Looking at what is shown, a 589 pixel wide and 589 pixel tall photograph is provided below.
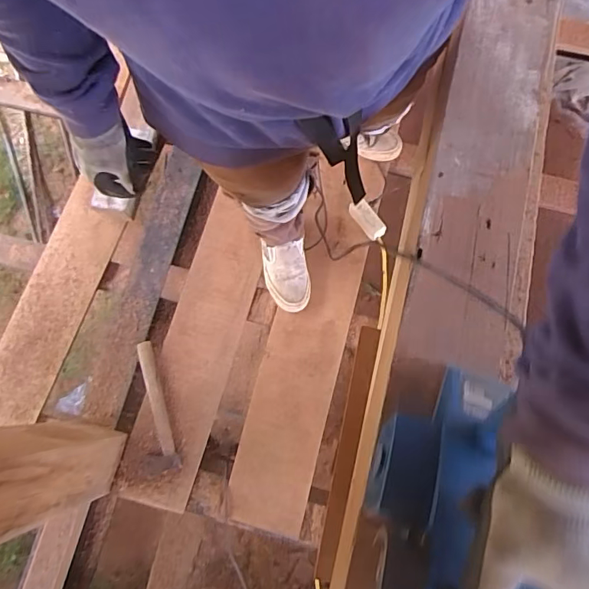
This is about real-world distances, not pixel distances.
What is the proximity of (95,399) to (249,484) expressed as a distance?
0.46 metres

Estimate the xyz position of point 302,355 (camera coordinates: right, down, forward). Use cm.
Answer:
(2.0, 15.6, 120.2)

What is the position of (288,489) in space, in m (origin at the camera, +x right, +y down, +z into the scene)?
(-0.015, 0.473, 1.142)

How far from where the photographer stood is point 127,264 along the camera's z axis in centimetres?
143.9

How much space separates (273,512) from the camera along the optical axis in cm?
114.1

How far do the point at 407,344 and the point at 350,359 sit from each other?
0.76 meters

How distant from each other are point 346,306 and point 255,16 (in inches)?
39.88

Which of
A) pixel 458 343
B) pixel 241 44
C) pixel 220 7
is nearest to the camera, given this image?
pixel 220 7

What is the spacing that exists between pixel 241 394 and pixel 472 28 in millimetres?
1742

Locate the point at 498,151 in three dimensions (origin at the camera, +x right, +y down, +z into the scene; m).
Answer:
(0.219, -0.153, 0.506)

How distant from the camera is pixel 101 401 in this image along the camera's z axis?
3.994 ft

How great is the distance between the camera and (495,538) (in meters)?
0.27

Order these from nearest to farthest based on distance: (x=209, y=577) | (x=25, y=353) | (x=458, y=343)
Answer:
(x=458, y=343), (x=25, y=353), (x=209, y=577)

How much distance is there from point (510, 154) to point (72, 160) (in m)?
2.48

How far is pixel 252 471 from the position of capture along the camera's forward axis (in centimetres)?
114.6

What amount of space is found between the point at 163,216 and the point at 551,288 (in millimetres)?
1178

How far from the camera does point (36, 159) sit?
7.933ft

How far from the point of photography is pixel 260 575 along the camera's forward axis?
202.9cm

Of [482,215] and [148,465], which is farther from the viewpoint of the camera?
[148,465]

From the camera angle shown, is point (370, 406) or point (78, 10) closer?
point (78, 10)

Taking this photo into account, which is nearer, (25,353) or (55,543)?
(55,543)

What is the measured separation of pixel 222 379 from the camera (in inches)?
47.88

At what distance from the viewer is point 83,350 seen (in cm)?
219.9
